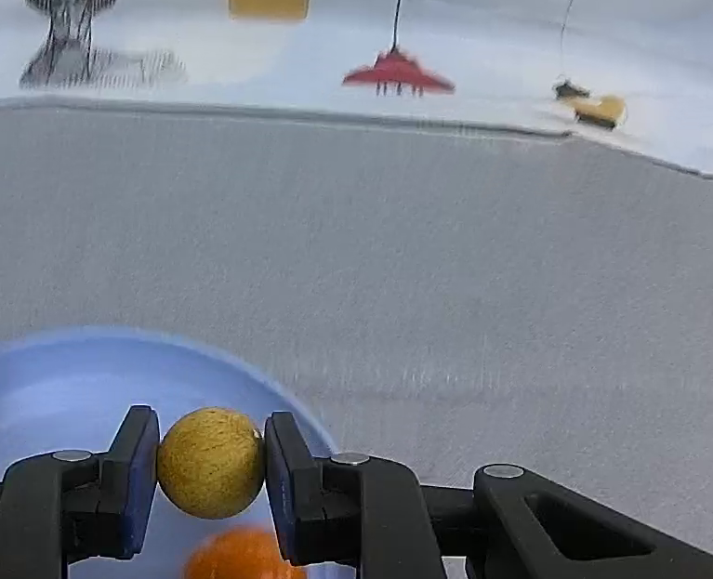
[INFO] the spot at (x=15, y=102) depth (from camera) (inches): 16.6
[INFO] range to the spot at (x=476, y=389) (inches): 12.2
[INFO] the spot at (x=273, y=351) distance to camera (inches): 12.3
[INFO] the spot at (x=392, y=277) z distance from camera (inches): 13.8
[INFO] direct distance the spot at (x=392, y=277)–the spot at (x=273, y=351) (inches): 3.0
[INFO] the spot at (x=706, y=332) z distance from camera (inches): 13.6
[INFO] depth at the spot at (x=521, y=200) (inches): 15.8
